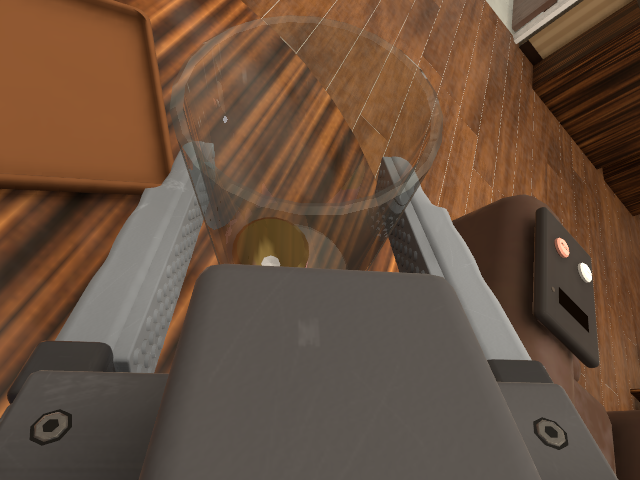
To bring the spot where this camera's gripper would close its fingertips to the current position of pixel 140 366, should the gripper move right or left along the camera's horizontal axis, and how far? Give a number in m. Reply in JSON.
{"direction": "left", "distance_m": 0.026}

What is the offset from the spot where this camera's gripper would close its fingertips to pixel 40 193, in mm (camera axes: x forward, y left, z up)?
(34, 122, -6)

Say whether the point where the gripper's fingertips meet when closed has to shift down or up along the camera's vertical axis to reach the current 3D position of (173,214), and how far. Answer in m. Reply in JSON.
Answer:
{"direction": "down", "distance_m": 0.020}

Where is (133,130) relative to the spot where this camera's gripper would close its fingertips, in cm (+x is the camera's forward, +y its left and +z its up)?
(7.0, 9.4, 3.3)

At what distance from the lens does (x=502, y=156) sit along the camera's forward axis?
209.2 cm

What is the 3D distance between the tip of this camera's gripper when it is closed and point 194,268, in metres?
0.100

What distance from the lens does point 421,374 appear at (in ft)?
0.131

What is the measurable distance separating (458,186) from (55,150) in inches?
65.92

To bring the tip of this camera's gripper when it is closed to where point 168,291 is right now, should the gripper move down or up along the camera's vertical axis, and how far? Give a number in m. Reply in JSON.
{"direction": "down", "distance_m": 0.039}

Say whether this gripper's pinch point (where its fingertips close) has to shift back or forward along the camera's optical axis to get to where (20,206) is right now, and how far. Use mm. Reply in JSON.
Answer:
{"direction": "forward", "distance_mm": 27}

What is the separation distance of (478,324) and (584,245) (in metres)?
2.673

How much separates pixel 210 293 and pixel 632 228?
3741 millimetres

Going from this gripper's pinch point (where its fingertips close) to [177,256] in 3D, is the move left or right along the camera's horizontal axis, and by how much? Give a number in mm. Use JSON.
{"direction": "left", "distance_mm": 28}

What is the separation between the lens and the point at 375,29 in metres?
1.751

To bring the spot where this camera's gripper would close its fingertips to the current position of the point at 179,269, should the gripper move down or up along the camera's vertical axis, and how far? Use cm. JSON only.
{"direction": "down", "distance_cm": 3.5}

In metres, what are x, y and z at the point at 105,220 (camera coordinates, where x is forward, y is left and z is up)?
(0.214, 0.107, 0.010)

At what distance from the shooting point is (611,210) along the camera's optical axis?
9.469 ft

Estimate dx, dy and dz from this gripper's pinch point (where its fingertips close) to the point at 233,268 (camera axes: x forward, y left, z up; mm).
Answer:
(-116, 2, -31)

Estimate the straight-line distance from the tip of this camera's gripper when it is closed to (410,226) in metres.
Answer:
0.059

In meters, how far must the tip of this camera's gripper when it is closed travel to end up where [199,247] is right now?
0.100
